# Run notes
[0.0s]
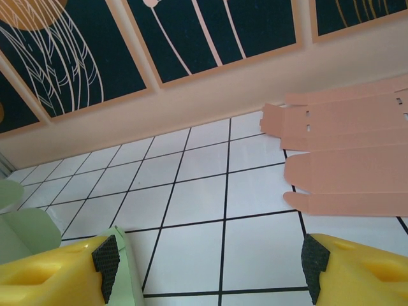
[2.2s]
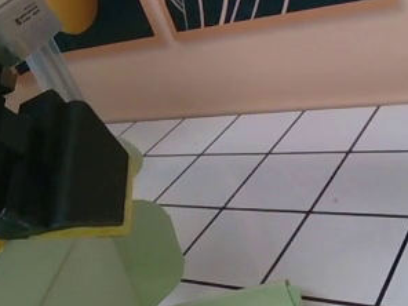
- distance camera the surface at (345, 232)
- Around 17.3 in
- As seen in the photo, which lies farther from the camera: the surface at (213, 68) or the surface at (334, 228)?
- The surface at (213, 68)
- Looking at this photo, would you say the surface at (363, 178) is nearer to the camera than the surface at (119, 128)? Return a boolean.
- True
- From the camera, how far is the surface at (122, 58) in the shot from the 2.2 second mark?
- Around 34.5 in
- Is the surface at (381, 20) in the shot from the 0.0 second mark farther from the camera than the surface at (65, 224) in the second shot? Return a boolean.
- True
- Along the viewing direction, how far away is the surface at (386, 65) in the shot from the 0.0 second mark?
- Around 20.5 in
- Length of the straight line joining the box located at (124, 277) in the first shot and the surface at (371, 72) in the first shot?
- Around 23.8 in
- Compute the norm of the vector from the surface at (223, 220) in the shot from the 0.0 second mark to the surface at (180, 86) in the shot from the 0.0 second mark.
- Around 14.4 in
